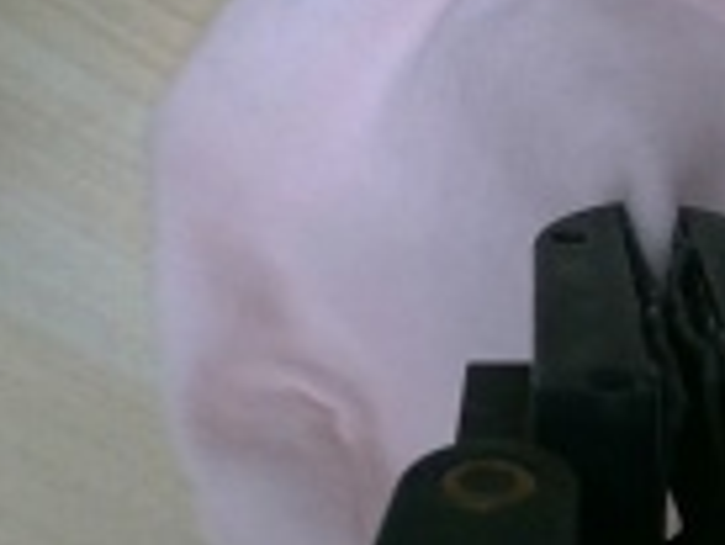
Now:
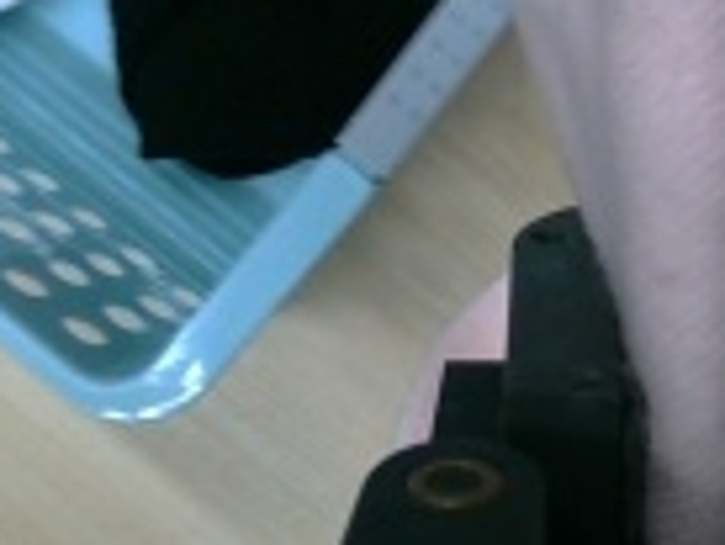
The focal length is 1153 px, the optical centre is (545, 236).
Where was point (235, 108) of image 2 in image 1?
out of view
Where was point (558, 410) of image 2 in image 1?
on the gripper
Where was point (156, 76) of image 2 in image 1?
out of view
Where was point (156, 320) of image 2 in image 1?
out of view
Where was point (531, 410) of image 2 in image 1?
on the gripper
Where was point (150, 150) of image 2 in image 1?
out of view
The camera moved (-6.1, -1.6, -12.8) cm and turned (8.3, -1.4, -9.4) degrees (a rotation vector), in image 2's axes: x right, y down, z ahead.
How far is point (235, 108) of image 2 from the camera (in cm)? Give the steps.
Match in image 1: out of view, so can't triangulate
Depth ≈ 27.0 cm
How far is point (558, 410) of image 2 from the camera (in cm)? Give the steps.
Match in image 1: it moves with the camera, so can't triangulate
Depth ≈ 8.1 cm
